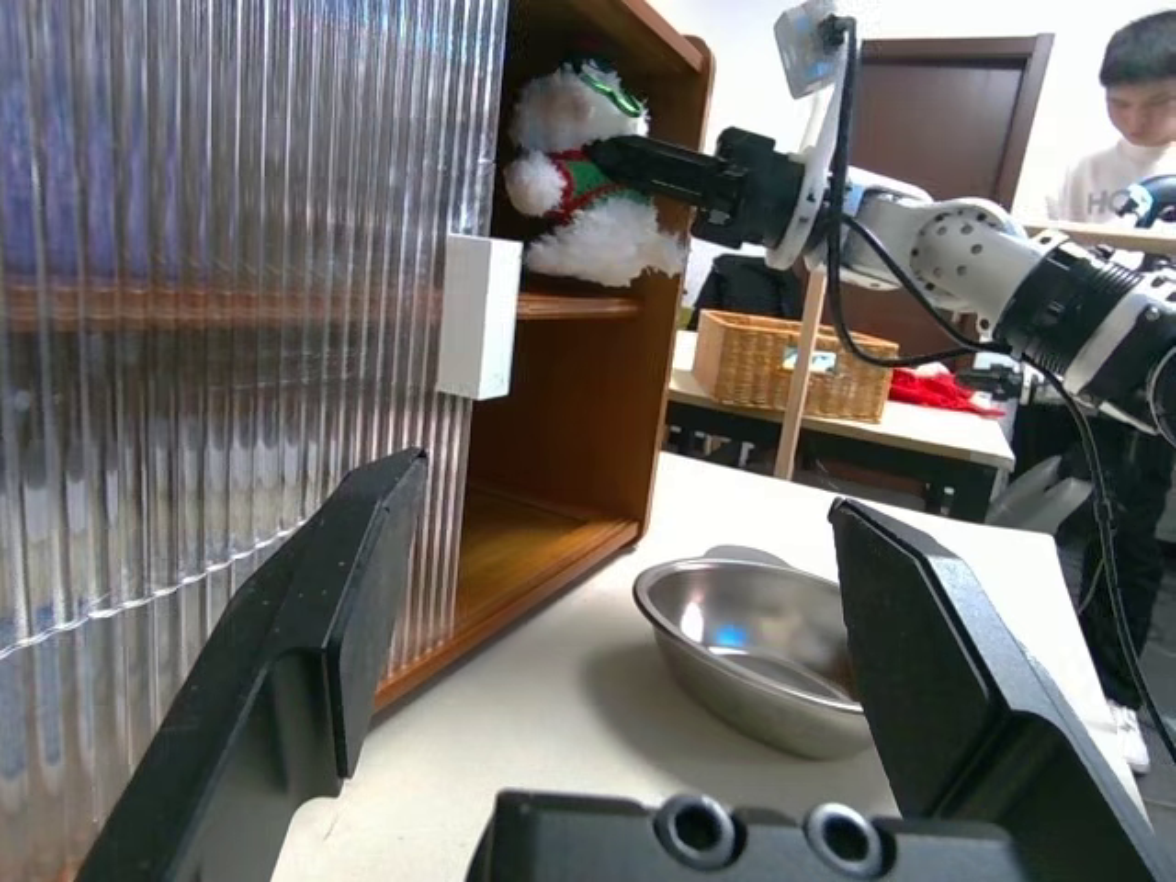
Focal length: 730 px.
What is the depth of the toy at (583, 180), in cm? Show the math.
Physical span ≈ 11.6 cm
Endpoints: (554, 73), (612, 285)
Span in pixels = √((612 − 554)² + (285 − 73)²) = 220 px
Depth = focal length × physical span / span in pixels = 730 × 11.6 / 220 = 38.5 cm
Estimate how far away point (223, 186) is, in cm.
18.6
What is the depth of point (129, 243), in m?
0.169
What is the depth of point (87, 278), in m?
0.162
